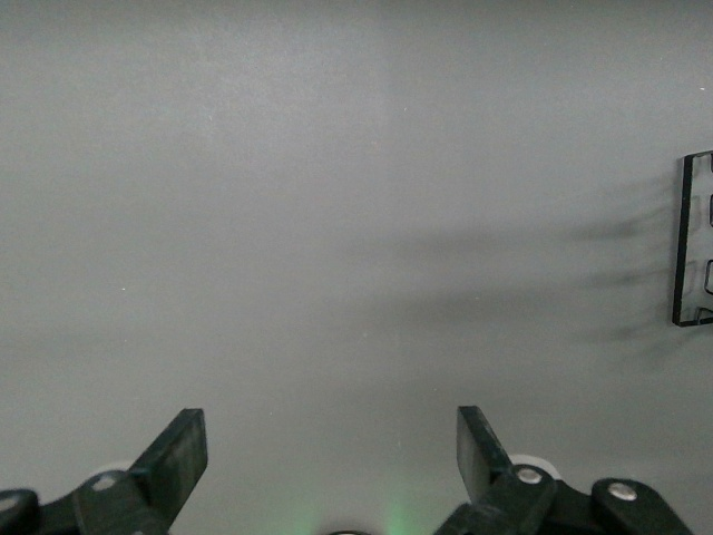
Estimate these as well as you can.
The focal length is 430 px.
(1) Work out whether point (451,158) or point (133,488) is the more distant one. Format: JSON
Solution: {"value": "point (451,158)"}
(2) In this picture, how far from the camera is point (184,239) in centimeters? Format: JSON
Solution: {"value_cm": 54.7}
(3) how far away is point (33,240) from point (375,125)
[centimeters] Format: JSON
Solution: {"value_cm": 45.7}
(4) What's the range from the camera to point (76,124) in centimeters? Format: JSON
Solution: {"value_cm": 50.7}
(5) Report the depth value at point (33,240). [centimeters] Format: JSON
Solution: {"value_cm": 54.7}
